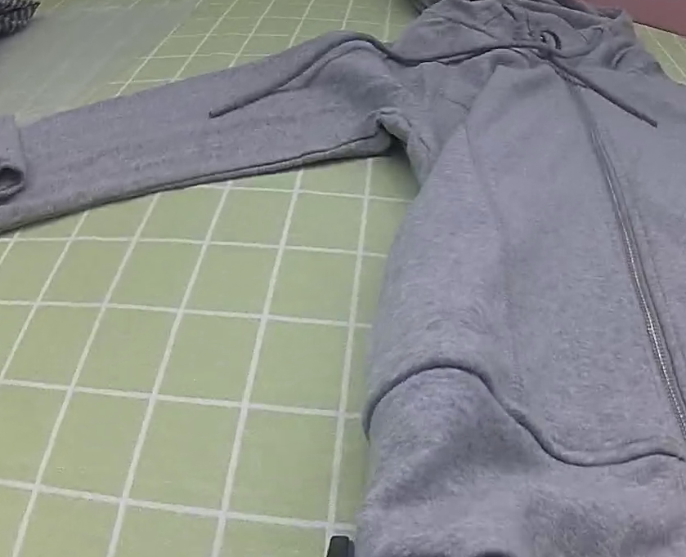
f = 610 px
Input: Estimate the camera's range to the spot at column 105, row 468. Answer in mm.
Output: About 220 millimetres from the camera.
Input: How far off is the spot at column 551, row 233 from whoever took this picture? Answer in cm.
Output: I'd estimate 31.1 centimetres.
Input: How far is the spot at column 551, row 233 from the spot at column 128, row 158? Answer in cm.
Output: Best guess: 25.6 centimetres.
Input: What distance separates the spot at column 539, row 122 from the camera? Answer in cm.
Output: I'd estimate 39.3 centimetres.
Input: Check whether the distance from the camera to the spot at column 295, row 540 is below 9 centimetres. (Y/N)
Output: N
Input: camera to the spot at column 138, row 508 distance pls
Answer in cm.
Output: It's about 20.8 centimetres away.
